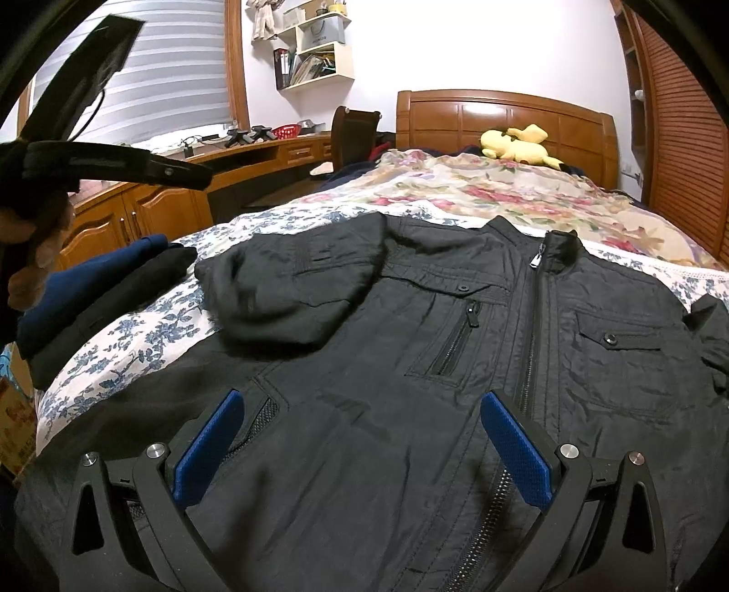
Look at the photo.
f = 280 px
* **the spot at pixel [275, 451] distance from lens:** 5.4 in
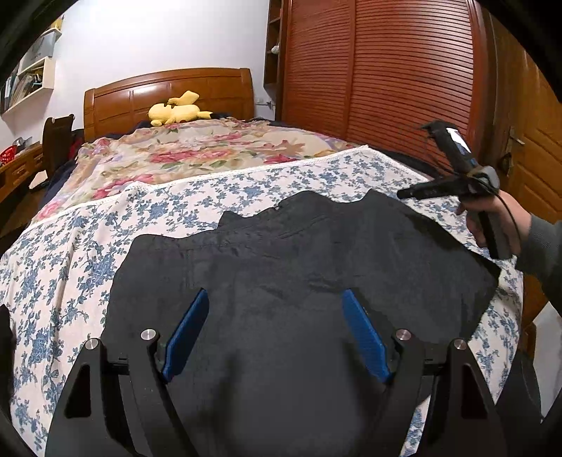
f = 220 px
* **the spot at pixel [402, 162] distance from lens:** 25.6 in
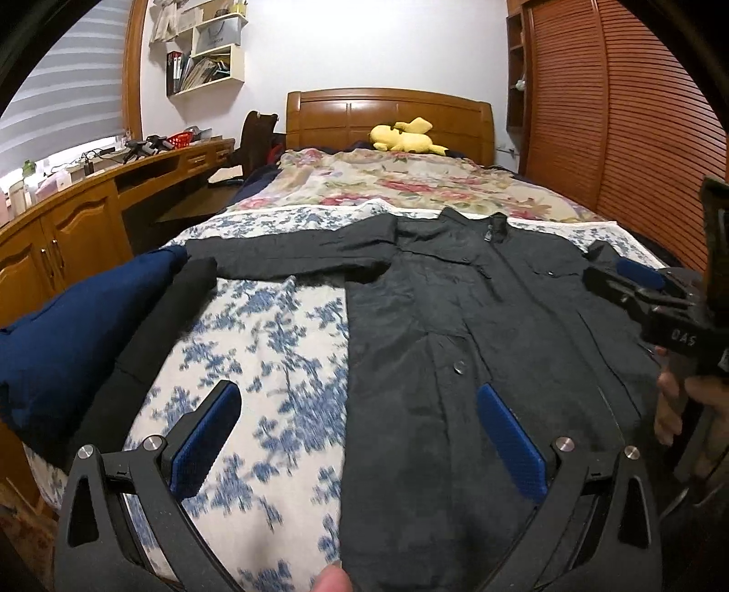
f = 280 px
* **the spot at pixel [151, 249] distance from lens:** 38.2 in
